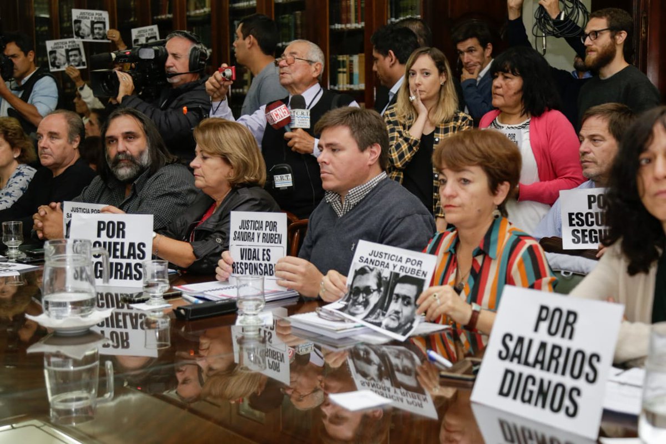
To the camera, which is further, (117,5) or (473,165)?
(117,5)

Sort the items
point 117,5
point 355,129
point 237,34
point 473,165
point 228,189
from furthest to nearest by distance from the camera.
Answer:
1. point 117,5
2. point 237,34
3. point 228,189
4. point 355,129
5. point 473,165

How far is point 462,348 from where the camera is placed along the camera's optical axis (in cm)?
177

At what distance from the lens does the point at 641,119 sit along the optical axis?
1585mm

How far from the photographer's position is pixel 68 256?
1995mm

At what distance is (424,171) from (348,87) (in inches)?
79.5

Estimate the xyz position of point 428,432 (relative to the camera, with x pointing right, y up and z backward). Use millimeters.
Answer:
(162, -357, -1271)

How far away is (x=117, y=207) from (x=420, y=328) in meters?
2.11

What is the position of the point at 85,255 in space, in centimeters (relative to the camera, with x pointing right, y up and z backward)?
(-67, -9, -204)

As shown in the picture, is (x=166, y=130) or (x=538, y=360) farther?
(x=166, y=130)

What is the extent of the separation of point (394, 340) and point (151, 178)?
1998mm

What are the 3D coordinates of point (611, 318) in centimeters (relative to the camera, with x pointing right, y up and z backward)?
(47, -16, -126)

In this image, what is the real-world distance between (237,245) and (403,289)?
913 mm

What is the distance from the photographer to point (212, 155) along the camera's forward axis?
3.15m

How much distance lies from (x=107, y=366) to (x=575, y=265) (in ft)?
5.25

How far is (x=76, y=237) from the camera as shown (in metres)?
2.71

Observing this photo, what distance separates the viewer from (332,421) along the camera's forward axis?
1332mm

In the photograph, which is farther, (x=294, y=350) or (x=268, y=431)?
(x=294, y=350)

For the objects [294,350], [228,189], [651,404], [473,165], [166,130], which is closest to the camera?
[651,404]

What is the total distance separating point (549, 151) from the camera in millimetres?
3520

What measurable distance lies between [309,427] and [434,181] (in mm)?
2462

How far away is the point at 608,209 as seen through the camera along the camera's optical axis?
170cm

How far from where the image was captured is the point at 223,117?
4.26 m
